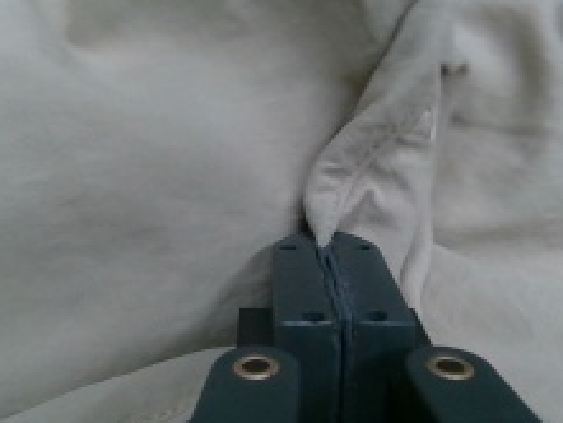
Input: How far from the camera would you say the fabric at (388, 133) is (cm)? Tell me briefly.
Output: 12.0 centimetres.
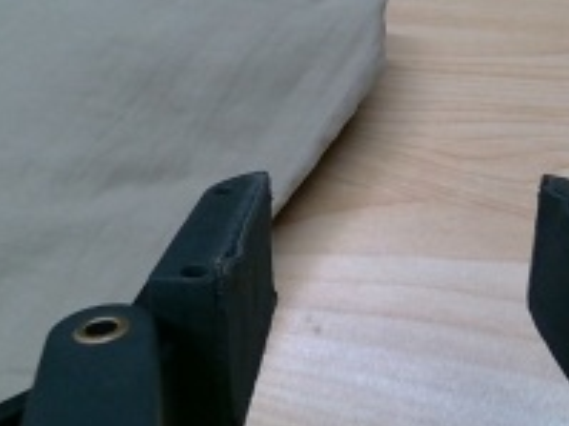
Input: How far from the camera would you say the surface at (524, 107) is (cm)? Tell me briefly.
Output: 21.6 centimetres.
